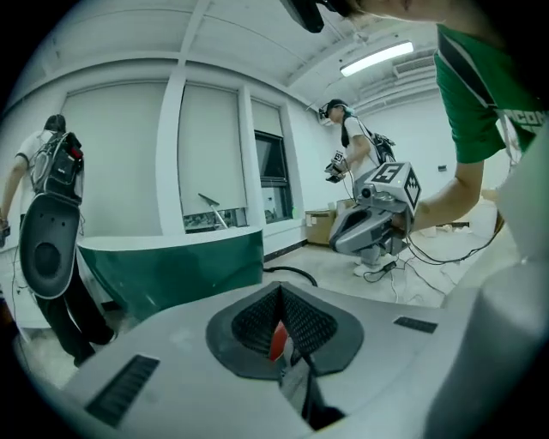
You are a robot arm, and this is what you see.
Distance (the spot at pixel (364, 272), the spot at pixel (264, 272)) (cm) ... 98
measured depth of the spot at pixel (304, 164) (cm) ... 205
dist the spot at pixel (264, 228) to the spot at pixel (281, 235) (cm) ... 30
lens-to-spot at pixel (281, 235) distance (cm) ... 174
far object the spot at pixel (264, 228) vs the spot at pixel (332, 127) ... spot at pixel (332, 127)
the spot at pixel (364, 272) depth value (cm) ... 99
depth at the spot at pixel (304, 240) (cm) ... 202
